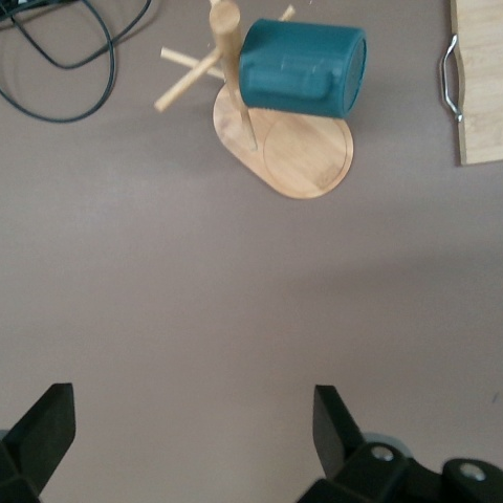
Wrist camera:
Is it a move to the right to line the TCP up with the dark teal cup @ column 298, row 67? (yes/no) yes
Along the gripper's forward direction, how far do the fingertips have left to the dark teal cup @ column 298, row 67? The dark teal cup @ column 298, row 67: 203 mm.
